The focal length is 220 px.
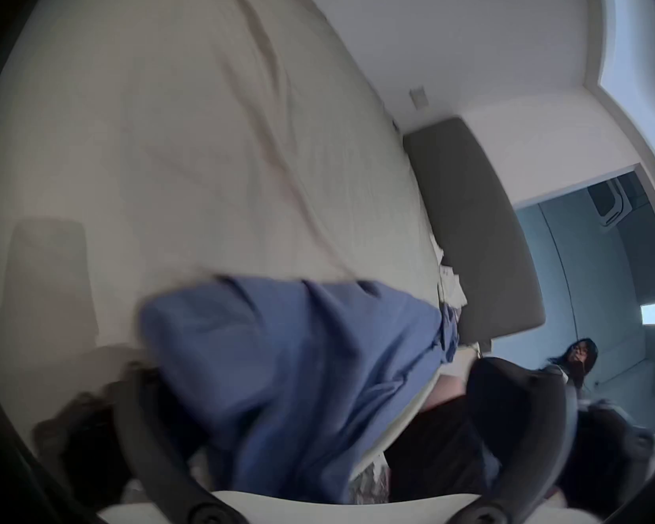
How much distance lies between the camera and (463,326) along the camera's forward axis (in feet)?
3.13

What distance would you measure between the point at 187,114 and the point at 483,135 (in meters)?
1.72

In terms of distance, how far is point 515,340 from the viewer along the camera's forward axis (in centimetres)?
216.1

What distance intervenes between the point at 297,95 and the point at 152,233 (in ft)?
0.70

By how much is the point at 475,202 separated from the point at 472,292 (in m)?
0.51

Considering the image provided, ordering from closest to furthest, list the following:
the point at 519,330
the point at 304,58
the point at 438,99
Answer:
1. the point at 304,58
2. the point at 519,330
3. the point at 438,99

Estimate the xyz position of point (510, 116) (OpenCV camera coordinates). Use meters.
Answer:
(1.289, -1.030, 1.009)

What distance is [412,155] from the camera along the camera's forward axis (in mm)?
1345

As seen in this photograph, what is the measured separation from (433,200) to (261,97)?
1.27 meters

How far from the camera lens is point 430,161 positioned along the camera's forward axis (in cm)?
125.8

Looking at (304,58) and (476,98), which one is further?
(476,98)

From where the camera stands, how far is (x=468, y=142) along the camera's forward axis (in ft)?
3.69

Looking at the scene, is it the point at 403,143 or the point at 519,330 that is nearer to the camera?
the point at 519,330

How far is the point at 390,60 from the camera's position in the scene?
91.1 cm

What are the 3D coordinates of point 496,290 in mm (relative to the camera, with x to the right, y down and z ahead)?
(826, 154, 894)

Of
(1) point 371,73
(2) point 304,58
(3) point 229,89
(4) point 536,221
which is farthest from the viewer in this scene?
(4) point 536,221

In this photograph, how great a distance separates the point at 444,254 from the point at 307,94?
110.3cm

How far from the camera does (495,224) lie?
0.96 metres

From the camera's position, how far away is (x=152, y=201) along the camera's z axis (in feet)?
0.23

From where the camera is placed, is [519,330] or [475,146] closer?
[519,330]

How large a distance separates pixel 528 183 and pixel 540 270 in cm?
246.8

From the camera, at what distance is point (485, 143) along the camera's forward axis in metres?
1.11

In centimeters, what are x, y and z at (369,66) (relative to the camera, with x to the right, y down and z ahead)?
(21.9, -113.2, 95.7)
